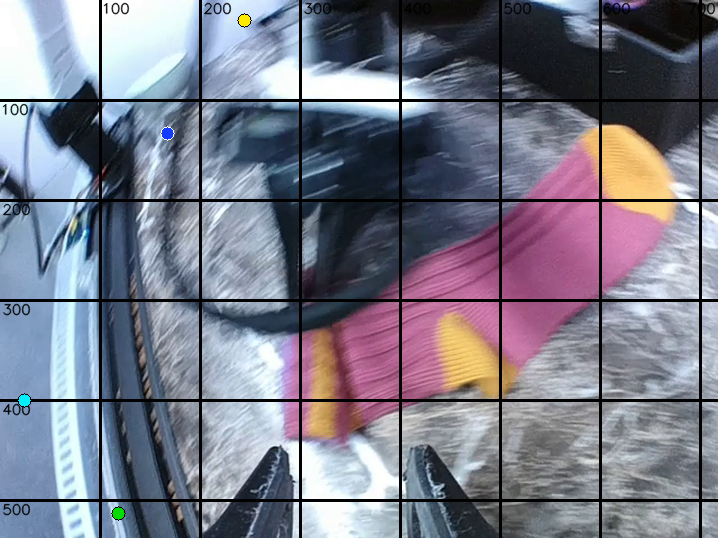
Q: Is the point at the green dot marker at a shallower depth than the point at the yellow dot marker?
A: yes
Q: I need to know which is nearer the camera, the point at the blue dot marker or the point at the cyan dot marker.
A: the point at the cyan dot marker
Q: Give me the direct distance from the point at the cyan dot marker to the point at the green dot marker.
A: about 18.6 centimeters
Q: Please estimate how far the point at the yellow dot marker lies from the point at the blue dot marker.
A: about 31.1 centimeters
